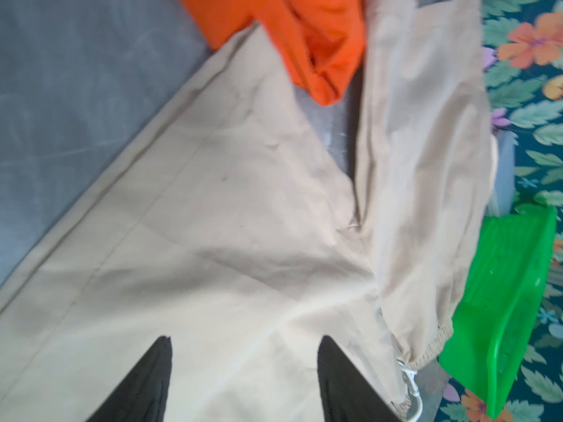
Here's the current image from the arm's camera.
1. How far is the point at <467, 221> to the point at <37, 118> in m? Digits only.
0.544
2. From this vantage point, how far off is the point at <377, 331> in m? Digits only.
0.332
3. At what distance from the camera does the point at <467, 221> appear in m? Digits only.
0.445
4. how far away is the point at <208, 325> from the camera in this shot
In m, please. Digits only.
0.182
